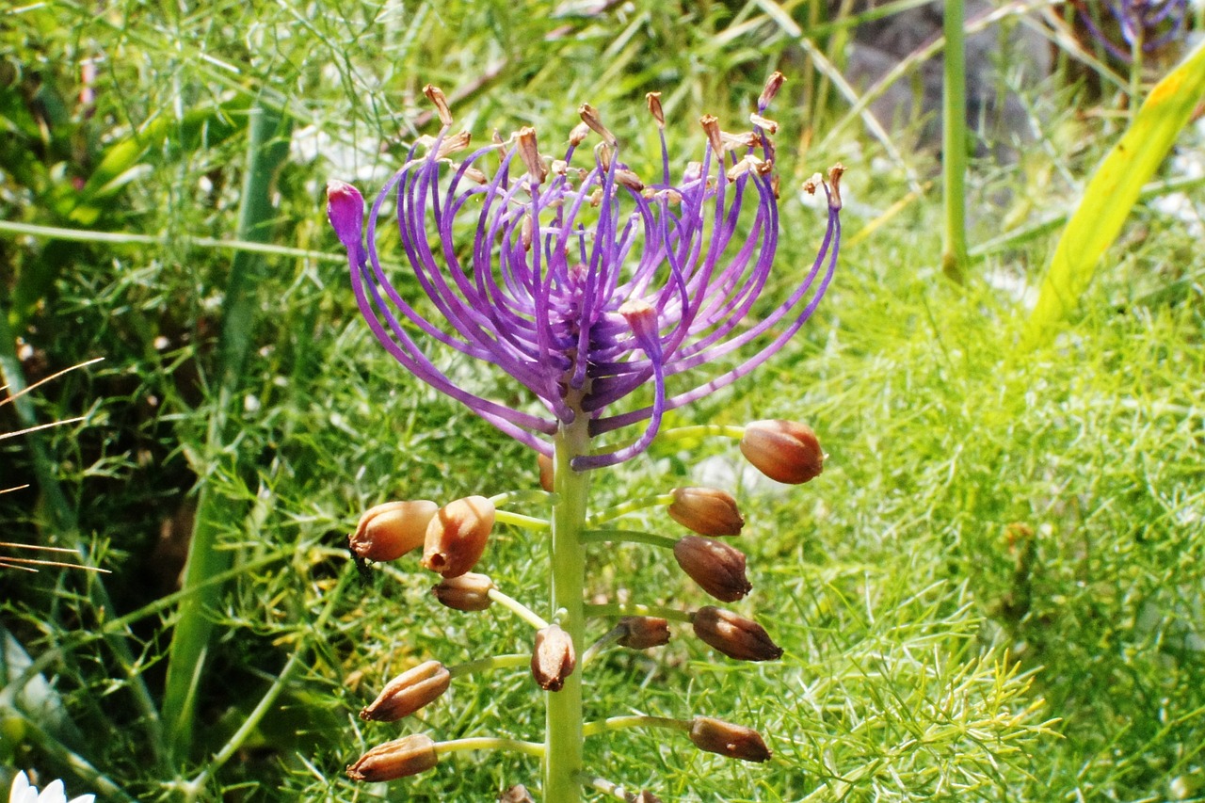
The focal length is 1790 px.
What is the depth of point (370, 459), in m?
0.229
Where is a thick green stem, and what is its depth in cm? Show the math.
Location: (569, 618)
Endpoints: (562, 802), (580, 415)
Span in pixels = √((580 - 562)² + (802 - 415)²) = 387 px
Actual span ≈ 3.6 cm
Distance from the camera = focal length · actual span / span in pixels = 1790 · 3.6 / 387 = 16.7 cm
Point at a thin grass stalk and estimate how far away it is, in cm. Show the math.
Location: (216, 436)
Endpoints: (177, 759), (269, 112)
Span in pixels = √((269 - 177)² + (759 - 112)²) = 654 px
Actual span ≈ 8.3 cm
Distance from the camera = focal length · actual span / span in pixels = 1790 · 8.3 / 654 = 22.7 cm
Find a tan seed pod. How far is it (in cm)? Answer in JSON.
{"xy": [392, 529], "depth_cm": 15.6}
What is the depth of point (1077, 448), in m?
0.229
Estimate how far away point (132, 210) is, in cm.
26.7
